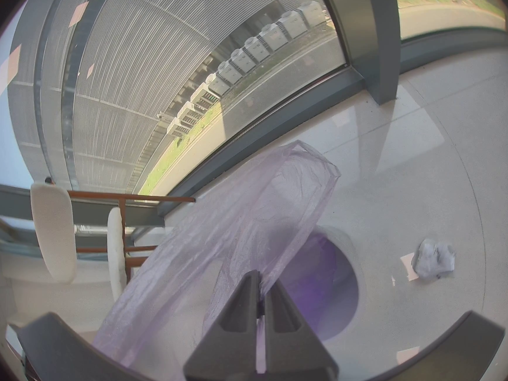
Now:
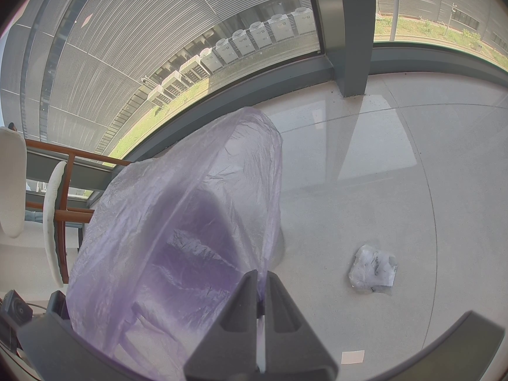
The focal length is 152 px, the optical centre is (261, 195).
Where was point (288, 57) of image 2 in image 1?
[316, 77]
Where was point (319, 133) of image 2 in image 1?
[364, 145]
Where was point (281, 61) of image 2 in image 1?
[311, 82]
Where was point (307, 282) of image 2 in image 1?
[379, 283]
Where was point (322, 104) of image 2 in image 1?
[359, 117]
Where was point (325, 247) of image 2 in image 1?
[391, 248]
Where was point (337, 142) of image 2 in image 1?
[382, 151]
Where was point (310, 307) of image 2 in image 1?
[383, 306]
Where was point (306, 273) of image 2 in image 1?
[377, 275]
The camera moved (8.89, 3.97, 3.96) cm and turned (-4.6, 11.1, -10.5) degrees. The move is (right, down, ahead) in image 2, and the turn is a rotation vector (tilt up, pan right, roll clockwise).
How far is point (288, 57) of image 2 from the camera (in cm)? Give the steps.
Match in image 1: (316, 77)
Lens distortion: too large to triangulate
Estimated depth ≈ 36.5 cm
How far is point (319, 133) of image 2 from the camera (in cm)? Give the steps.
Match in image 1: (364, 145)
Lens distortion: too large to triangulate
Estimated depth ≈ 36.9 cm
